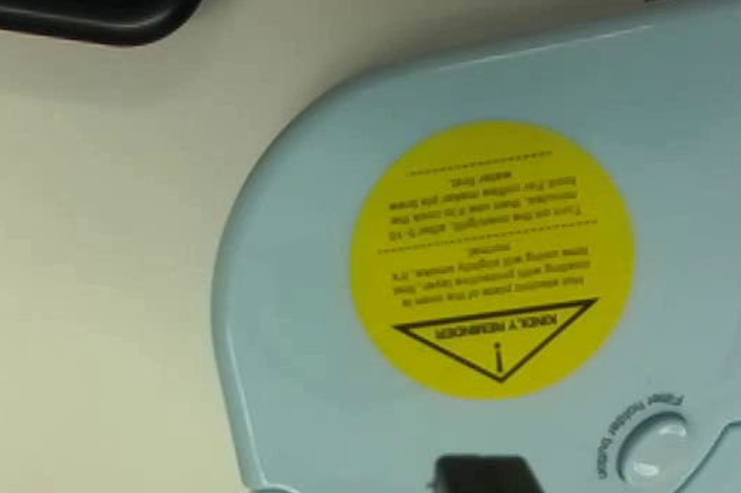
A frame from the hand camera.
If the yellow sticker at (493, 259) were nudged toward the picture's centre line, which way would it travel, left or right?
left
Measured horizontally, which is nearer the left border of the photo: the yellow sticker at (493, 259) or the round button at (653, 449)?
the yellow sticker
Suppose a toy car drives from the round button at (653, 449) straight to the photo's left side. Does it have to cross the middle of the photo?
yes
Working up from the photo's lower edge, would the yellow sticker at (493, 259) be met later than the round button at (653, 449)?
yes
